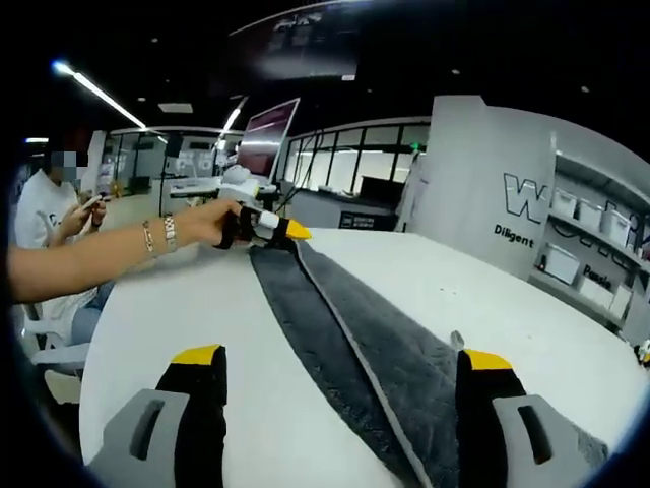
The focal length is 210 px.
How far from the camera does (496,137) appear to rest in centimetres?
180.9

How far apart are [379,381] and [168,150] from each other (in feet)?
12.35

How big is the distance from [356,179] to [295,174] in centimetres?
245.6

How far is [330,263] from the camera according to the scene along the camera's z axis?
1.458 ft

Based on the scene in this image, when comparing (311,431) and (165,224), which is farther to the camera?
(165,224)

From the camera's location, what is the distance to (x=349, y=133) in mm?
4659

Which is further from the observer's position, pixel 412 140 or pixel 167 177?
pixel 412 140

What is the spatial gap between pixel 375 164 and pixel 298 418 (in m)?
4.57

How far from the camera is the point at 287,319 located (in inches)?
9.49

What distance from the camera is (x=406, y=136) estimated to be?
3.48 meters

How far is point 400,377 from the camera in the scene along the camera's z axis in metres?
0.17

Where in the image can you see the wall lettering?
(528, 198)

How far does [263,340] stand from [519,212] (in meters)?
2.71

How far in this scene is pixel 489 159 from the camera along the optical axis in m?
1.95

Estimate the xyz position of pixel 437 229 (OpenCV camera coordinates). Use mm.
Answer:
(1279, -310, 2559)

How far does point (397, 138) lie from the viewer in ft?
11.96

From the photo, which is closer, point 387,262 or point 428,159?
point 387,262

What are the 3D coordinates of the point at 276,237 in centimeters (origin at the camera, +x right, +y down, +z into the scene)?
(-10.2, -2.7, 35.0)
